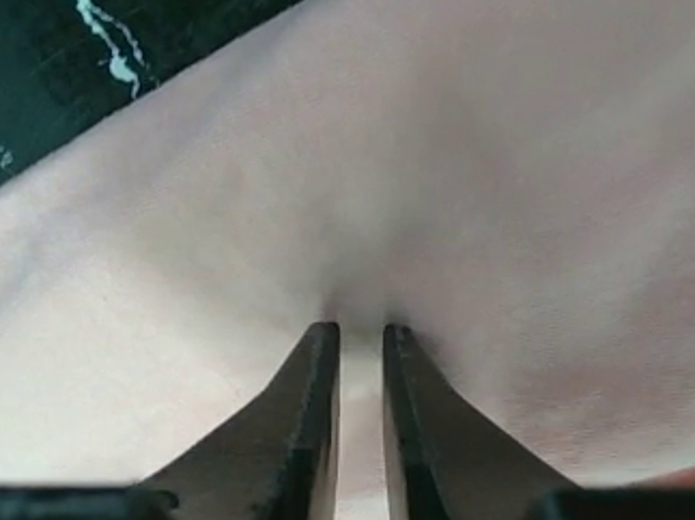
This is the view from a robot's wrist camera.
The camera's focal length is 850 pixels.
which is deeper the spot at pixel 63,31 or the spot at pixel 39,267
spot at pixel 39,267

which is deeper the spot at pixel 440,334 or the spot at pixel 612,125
spot at pixel 440,334

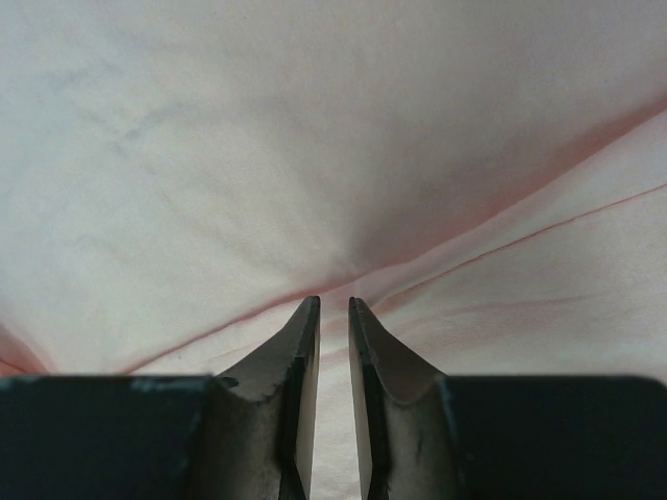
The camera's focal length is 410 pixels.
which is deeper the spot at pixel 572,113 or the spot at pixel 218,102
spot at pixel 218,102

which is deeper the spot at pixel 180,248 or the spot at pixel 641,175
spot at pixel 180,248

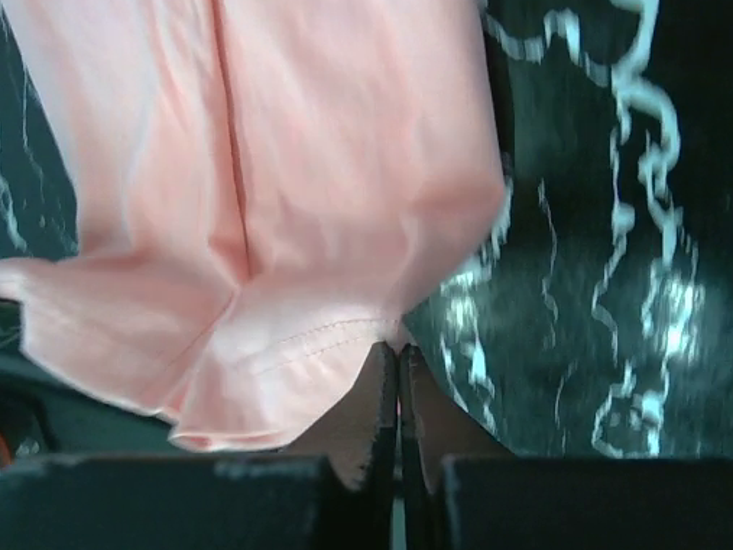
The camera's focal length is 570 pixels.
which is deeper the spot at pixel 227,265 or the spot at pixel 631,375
spot at pixel 227,265

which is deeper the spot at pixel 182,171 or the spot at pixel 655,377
spot at pixel 182,171

